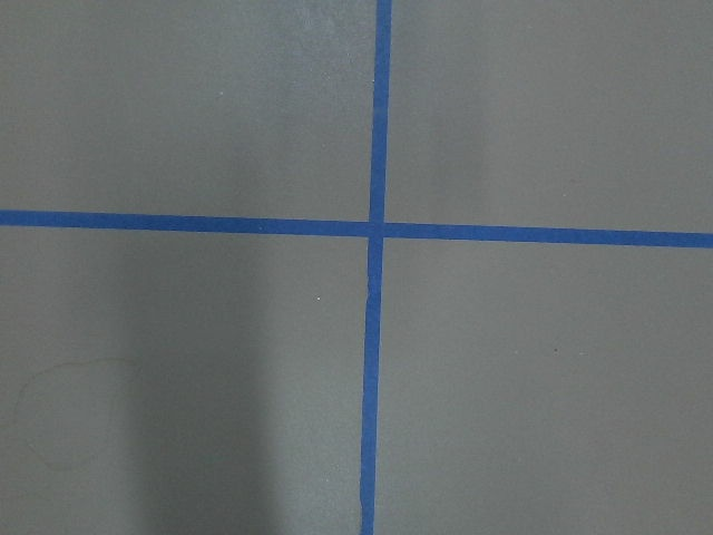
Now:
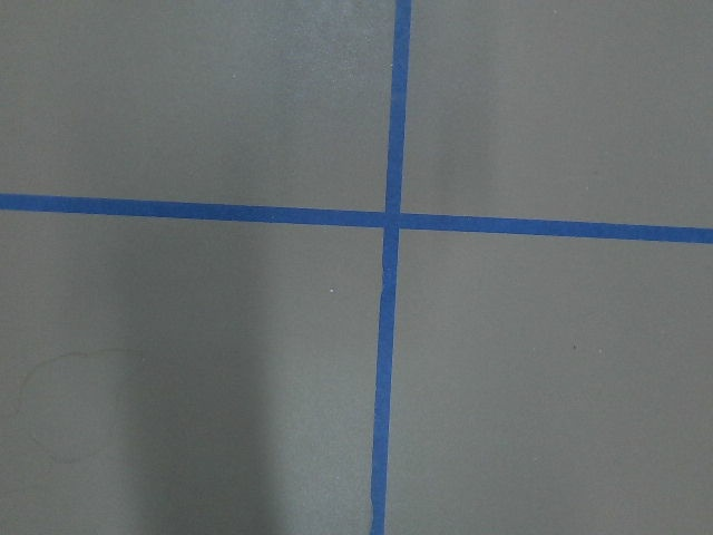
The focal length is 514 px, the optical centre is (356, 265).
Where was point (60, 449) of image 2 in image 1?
[57, 457]
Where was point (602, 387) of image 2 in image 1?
[583, 388]
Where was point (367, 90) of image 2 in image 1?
[349, 105]
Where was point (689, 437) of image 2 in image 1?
[670, 436]
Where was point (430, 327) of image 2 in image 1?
[415, 332]
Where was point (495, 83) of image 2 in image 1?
[473, 96]
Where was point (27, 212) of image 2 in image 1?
[23, 227]
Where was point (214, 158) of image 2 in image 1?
[203, 173]
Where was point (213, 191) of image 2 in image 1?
[202, 204]
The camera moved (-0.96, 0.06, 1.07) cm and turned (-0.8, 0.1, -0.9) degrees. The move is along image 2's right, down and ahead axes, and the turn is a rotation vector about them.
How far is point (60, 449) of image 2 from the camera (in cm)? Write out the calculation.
In image 1: (57, 457)
Lens distortion: small
Without the rotation = (57, 457) rotated by (0.8, -0.1, 0.9) degrees = (54, 444)
Disparity in x = 54 - 60 = -6 px, too small to triangulate
Estimated depth ≈ 32.4 cm
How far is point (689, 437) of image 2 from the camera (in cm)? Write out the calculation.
In image 1: (670, 436)
Lens distortion: small
Without the rotation = (670, 436) rotated by (0.8, -0.1, 0.9) degrees = (665, 433)
Disparity in x = 665 - 689 = -24 px
Pixels from centre = 665 - 356 = 309 px
Depth = (focal length * move right - pixels from centre * move ahead) / disparity = (514 * (-0.96) - 309 * 1.07) / (-24) = (-493.44 - 330.63) / (-24) = -824.07 / (-24) = 34.3 cm
